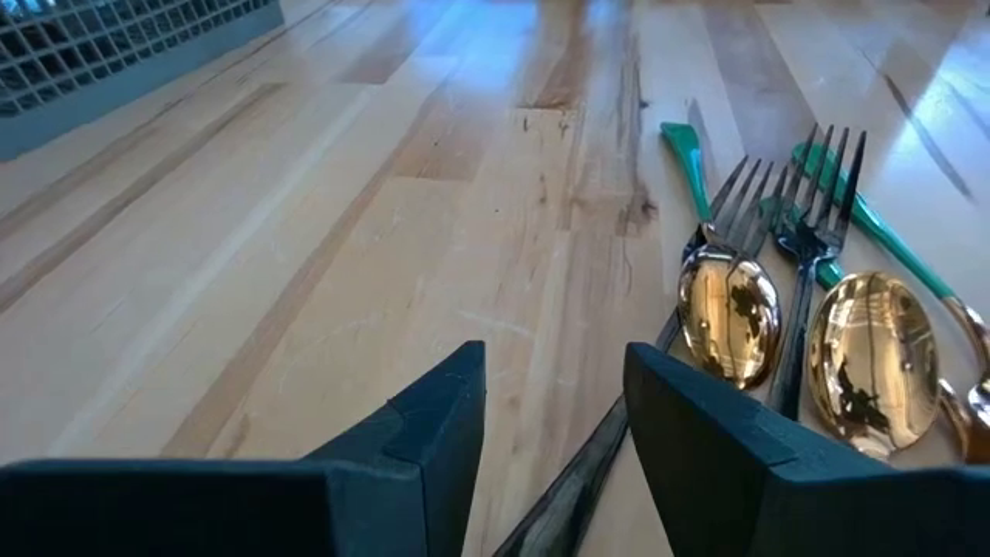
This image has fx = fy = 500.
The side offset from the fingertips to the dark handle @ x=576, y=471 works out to 1.1 cm right.
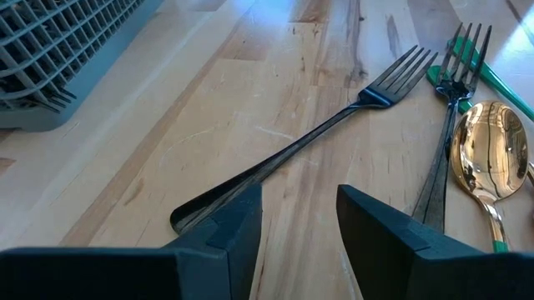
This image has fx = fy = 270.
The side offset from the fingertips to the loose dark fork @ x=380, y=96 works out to 6.7 cm right.
